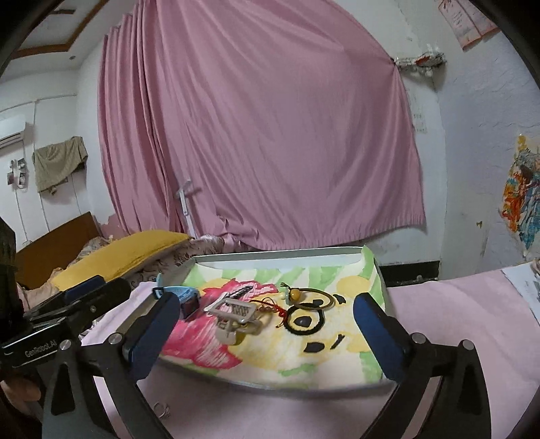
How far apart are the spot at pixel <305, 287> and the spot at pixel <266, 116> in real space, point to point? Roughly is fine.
104 cm

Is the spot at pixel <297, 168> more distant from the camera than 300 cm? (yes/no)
no

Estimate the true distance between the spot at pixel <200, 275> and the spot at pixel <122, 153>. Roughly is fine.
167 cm

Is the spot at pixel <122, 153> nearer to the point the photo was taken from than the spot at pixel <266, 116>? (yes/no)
no

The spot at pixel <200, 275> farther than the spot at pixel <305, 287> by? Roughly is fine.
9 cm

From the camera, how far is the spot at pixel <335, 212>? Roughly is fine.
117 cm

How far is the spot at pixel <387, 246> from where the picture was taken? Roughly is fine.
117 cm

